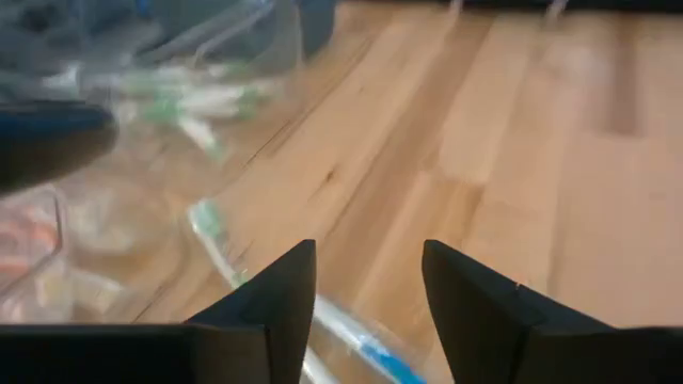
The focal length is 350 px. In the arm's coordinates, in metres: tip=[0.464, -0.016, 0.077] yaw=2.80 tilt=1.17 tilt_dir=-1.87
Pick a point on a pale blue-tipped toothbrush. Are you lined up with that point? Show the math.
Pale blue-tipped toothbrush: at (363, 340)
Where the gripper would land, going straight down: (384, 358)
Error right in the picture ≈ -0.010 m
Error up in the picture ≈ 0.009 m
Picture right, in the arm's axes = (cos(yaw), sin(yaw)) = (cos(2.80), sin(2.80)) = (-0.942, 0.335)
Picture up, in the arm's axes = (-sin(yaw), cos(yaw)) = (-0.335, -0.942)
Move = error right × picture right + error up × picture up = -0.010 × (-0.942, 0.335) + 0.009 × (-0.335, -0.942) = (0.006, -0.012) m
Target = tip + move = (0.464, -0.016) + (0.006, -0.012) = (0.470, -0.028) m
Length of the move = √(0.006² + (-0.012)²) = 0.013 m
Lined up (within 0.02 m)? 0.013 < 0.02, so yes
